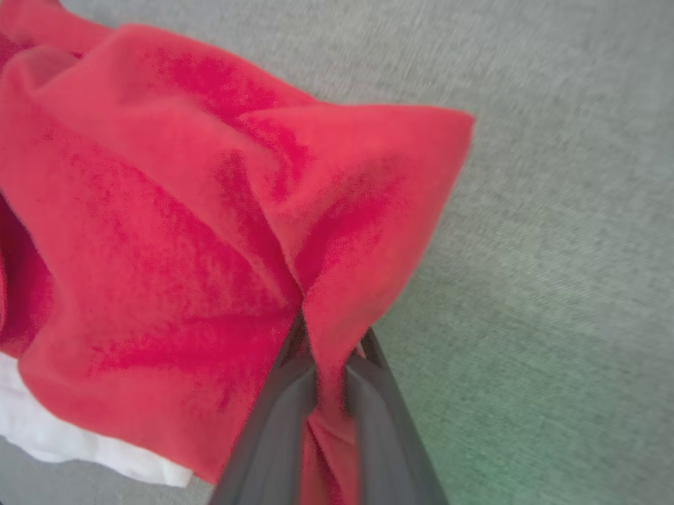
(1) how far away is point (x=460, y=316) from the camera in this shot
(Unit: centimeters) Round it. Digits only.
Solution: 11
(2) In this picture, how far from the camera is point (x=561, y=339), in centimeters? Round it. Digits only.
Solution: 11
(3) Need depth of point (x=461, y=354) from the camera. (Unit: centimeters) Round it. Digits only.
Solution: 11
(4) 5 cm: is point (x=597, y=456) farther than that from the camera? Reply YES or NO.
Solution: YES
